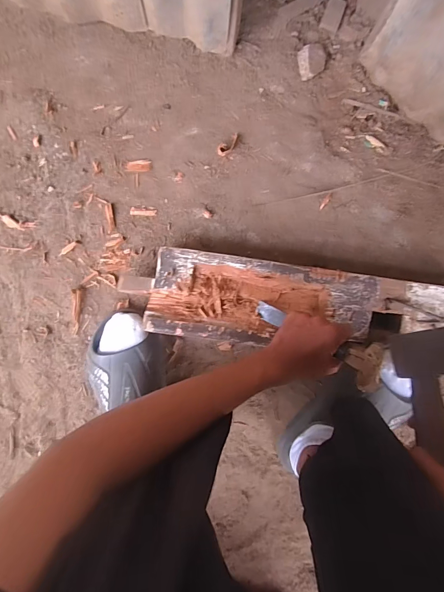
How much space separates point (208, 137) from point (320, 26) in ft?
0.918

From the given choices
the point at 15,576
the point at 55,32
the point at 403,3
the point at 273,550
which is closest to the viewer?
the point at 15,576

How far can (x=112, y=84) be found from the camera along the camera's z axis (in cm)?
55.0

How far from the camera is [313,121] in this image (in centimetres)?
57.2

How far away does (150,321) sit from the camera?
529 millimetres

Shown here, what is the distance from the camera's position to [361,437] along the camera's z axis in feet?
1.306

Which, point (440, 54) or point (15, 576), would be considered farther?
point (440, 54)

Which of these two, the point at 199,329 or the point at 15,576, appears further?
the point at 199,329

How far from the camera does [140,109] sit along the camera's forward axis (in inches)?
21.96

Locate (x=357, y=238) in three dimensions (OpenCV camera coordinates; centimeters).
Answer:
(24.3, -10.5, 58.6)

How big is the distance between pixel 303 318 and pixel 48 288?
424 mm

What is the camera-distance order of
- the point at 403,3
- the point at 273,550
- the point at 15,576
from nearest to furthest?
the point at 15,576 < the point at 403,3 < the point at 273,550

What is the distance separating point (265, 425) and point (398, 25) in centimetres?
66.9

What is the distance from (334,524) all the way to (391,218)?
47.8 cm

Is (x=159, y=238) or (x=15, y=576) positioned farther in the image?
(x=159, y=238)

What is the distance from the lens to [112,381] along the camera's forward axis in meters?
0.534

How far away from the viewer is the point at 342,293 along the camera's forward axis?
21.04 inches

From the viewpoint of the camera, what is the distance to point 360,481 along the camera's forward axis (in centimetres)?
38.0

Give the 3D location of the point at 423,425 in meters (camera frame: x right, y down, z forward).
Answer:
(0.232, 0.148, 0.383)

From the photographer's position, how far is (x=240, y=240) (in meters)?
0.578

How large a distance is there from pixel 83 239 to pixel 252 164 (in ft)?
1.036

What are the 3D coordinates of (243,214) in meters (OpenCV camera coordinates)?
(0.038, -0.143, 0.576)

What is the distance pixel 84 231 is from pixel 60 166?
0.371 ft
